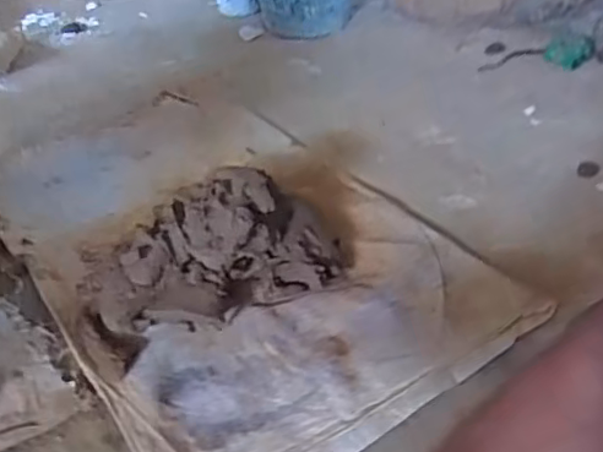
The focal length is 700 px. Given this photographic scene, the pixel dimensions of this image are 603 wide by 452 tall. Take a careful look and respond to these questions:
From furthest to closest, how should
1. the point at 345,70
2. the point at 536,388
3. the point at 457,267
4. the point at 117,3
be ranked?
the point at 117,3
the point at 345,70
the point at 457,267
the point at 536,388

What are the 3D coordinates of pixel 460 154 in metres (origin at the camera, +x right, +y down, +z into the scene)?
(0.219, -0.098, 1.018)

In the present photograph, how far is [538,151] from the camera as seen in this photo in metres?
1.016

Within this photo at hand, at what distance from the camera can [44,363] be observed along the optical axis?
0.692 metres

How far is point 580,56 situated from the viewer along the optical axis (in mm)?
1218

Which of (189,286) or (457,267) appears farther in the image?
(457,267)

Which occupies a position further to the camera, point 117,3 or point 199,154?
point 117,3

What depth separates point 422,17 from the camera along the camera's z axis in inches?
52.99

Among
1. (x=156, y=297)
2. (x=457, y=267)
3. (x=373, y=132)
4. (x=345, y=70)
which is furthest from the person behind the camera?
(x=345, y=70)

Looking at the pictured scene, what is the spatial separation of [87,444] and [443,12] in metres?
1.035

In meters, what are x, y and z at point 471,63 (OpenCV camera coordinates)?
(0.280, -0.272, 1.228)

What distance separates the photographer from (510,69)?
120.2 centimetres

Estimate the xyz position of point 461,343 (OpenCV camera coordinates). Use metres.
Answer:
(0.161, 0.120, 0.729)

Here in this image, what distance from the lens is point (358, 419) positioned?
0.655m

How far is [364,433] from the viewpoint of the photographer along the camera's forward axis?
25.27 inches

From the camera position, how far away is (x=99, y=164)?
3.291 feet

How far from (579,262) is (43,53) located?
1.003 metres

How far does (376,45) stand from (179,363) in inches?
31.27

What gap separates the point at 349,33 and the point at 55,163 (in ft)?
2.035

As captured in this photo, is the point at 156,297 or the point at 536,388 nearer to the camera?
the point at 536,388

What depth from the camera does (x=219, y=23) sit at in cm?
134.6

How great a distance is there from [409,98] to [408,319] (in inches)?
19.53

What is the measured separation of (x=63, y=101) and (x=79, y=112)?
74 millimetres
